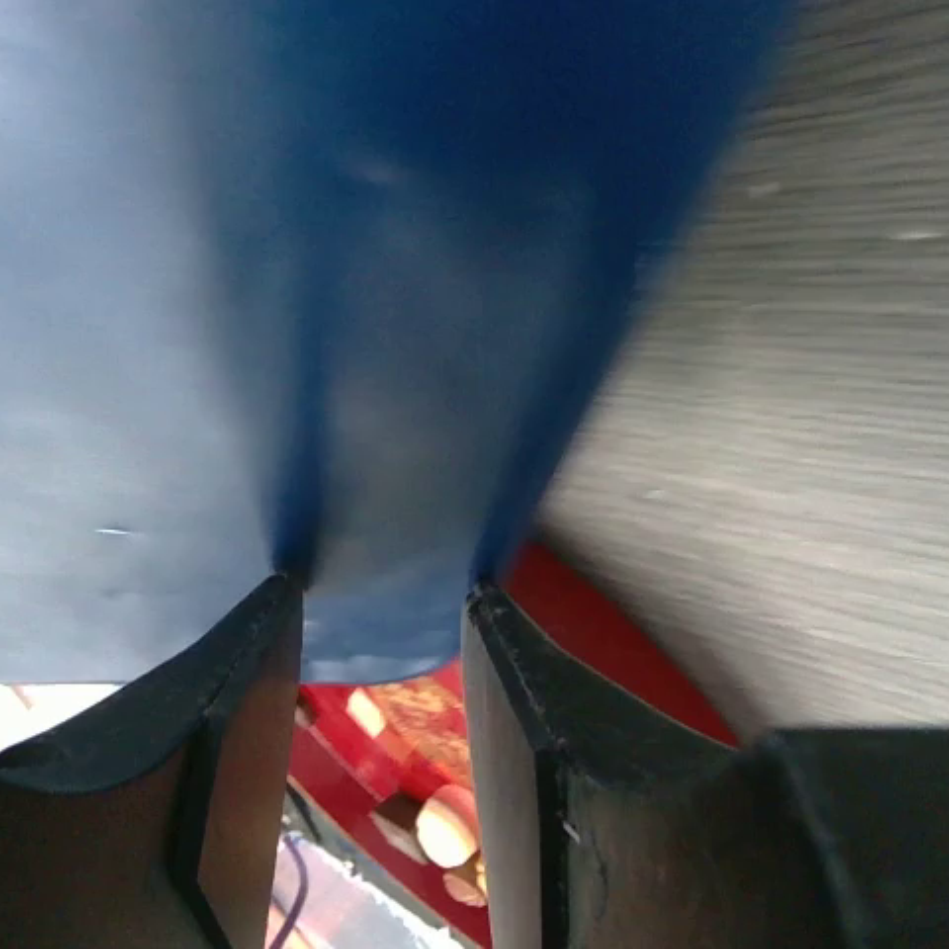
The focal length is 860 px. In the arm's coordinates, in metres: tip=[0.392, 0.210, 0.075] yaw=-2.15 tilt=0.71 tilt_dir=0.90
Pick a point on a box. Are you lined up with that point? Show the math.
Box: at (416, 297)
Where the gripper would land if it went straight down: (398, 568)
Gap right in the picture ≈ 0.001 m
Gap up in the picture ≈ 0.055 m
Picture right, in the arm's axes = (cos(yaw), sin(yaw)) = (cos(-2.15), sin(-2.15)) = (-0.547, -0.837)
Picture up, in the arm's axes = (-sin(yaw), cos(yaw)) = (0.837, -0.547)
Move = gap right × picture right + gap up × picture up = 0.001 × (-0.547, -0.837) + 0.055 × (0.837, -0.547) = (0.045, -0.031) m
Goal = tip + move = (0.392, 0.210) + (0.045, -0.031) = (0.437, 0.179) m
Length of the move = √(0.045² + (-0.031)²) = 0.055 m
Lined up (within 0.02 m)? 0.055 ≥ 0.02, so no
